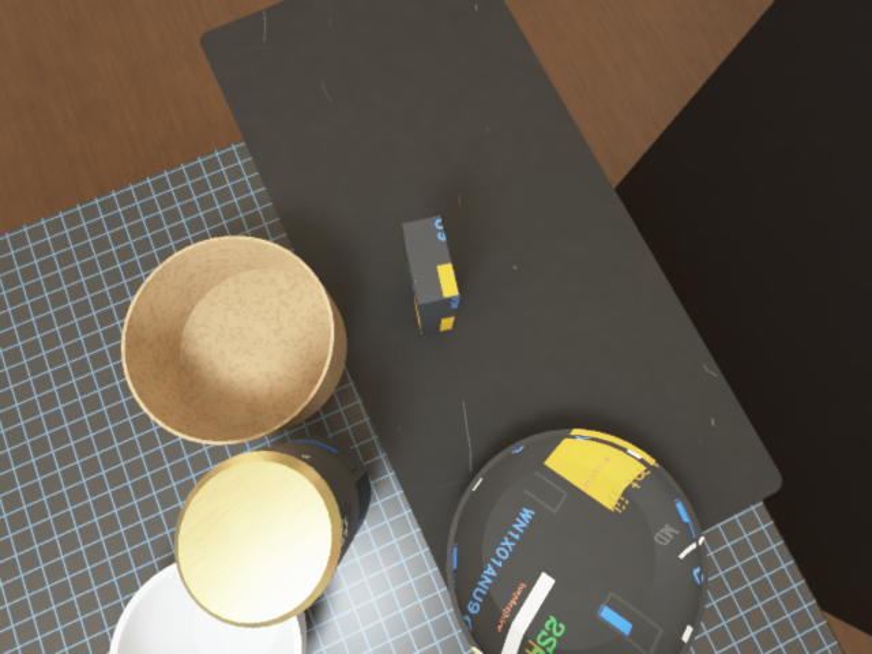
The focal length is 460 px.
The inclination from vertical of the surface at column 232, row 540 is 90°.
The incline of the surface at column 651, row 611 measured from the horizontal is 31°.
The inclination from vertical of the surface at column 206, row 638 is 90°.
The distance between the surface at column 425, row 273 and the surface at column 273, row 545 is 14.0 cm.
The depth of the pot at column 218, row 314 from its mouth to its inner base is 5.5 cm.
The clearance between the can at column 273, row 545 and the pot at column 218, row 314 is 0.7 cm.
